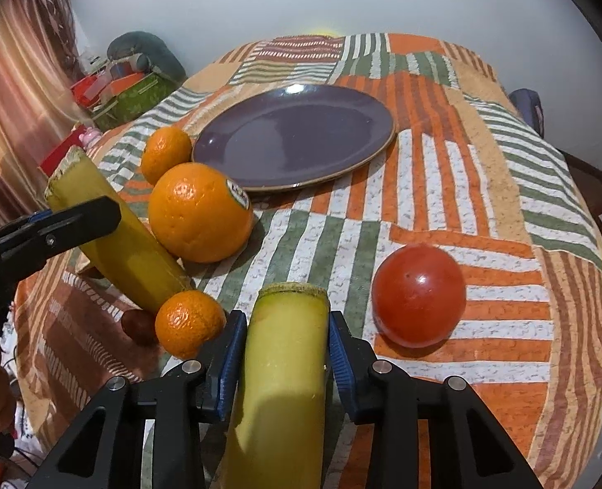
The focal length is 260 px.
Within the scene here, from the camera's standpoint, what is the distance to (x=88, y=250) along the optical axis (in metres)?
0.101

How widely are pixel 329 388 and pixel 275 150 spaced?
197mm

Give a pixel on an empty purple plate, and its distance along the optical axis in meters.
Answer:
(295, 135), 0.232 meters

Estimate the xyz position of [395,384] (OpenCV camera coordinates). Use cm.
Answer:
(3.0, 4.3, 6.6)

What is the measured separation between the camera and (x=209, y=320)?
4.29 inches

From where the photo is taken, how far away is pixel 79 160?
9.2 cm

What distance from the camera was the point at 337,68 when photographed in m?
0.383

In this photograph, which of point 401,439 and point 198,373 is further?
point 198,373

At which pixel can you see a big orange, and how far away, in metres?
[200,212], 0.127 metres

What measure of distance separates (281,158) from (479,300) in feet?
0.609

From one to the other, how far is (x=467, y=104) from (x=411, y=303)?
32.8cm

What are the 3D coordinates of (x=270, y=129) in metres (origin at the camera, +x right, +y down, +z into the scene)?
(-0.030, -0.121, 0.249)

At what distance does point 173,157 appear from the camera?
0.207 m

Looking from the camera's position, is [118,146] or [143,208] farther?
[118,146]

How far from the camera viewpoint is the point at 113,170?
0.293 m

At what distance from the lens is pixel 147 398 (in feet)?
0.188

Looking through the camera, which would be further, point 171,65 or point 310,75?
point 171,65

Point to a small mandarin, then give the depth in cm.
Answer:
[188, 322], 10.4 cm

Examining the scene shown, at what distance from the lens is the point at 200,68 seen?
1.238 m

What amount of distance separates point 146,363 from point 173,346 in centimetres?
3.7

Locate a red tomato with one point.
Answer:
(419, 295)
